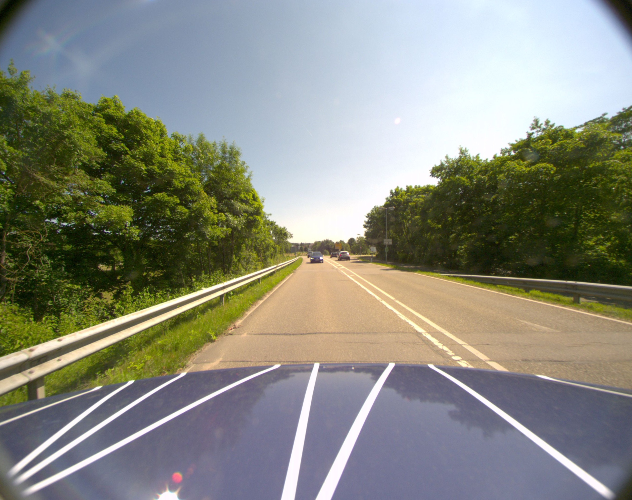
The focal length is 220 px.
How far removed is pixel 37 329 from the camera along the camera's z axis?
4.87 meters

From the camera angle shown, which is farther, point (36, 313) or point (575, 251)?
point (575, 251)

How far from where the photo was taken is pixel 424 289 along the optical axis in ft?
27.8

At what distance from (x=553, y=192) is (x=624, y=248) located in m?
4.08

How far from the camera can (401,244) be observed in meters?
38.6

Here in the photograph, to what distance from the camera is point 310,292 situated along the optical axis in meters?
8.85

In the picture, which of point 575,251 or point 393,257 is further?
point 393,257

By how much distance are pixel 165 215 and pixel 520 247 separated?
810 inches

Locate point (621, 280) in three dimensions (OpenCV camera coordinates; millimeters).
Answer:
(12371, 1135, 9036)

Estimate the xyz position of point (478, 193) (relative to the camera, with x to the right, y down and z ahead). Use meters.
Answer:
(11.84, -4.31, 16.25)

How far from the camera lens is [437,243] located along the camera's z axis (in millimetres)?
22733

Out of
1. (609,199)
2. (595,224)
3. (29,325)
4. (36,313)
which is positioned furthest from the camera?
(595,224)

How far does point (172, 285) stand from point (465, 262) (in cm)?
2282

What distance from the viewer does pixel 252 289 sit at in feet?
30.0

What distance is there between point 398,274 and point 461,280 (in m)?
3.80

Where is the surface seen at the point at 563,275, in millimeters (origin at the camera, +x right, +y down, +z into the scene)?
(12597, 1163, 11376)

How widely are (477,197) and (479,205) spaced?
2187 mm

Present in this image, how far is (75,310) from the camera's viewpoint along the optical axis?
8.16m

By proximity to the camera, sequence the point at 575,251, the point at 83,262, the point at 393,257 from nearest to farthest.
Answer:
the point at 575,251
the point at 83,262
the point at 393,257

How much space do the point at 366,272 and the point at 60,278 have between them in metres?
14.5

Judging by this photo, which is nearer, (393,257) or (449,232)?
(449,232)

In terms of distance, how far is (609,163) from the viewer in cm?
940

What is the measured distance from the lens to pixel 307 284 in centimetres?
1146
